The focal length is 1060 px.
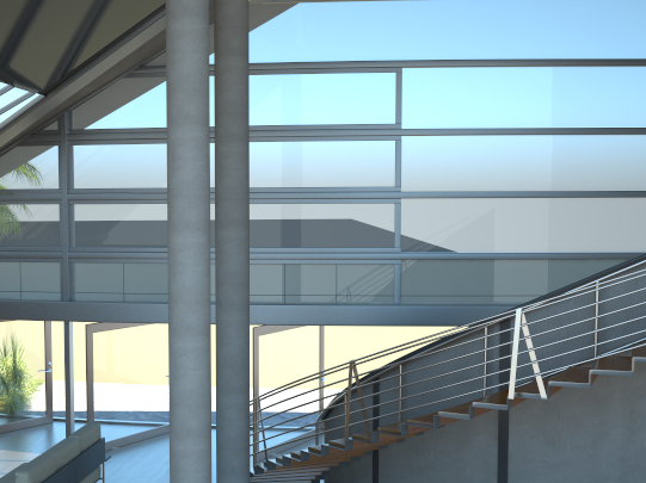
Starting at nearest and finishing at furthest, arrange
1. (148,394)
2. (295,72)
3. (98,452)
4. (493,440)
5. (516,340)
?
(516,340), (493,440), (98,452), (295,72), (148,394)

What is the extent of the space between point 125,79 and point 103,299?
10.9ft

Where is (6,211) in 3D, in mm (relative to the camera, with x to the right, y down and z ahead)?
(-4892, -468, 16111)

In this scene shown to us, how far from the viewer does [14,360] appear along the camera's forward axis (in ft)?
56.2

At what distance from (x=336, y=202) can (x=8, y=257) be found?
5126 millimetres

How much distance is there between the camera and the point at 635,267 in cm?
1029

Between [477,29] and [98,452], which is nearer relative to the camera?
[98,452]

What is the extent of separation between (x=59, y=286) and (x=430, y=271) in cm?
561

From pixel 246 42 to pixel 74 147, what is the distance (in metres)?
5.24

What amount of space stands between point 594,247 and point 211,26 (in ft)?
21.0

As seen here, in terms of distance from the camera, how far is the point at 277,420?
15.7 m

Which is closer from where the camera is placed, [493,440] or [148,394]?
[493,440]

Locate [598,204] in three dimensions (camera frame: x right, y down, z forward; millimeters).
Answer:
(3948, -520, 15642)

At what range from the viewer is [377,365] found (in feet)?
81.8

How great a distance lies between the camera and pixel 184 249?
30.2 feet

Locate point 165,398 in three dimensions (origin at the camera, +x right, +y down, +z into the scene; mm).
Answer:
(-2568, 2570, 17039)

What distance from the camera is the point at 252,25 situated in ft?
50.7

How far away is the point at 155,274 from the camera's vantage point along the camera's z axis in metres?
15.7

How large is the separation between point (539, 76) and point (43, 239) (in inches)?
303

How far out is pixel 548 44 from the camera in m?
15.5

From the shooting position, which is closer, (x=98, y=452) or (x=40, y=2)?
(x=40, y=2)

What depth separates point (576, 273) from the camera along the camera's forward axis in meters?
15.6

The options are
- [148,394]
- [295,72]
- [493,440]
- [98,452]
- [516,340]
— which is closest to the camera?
[516,340]
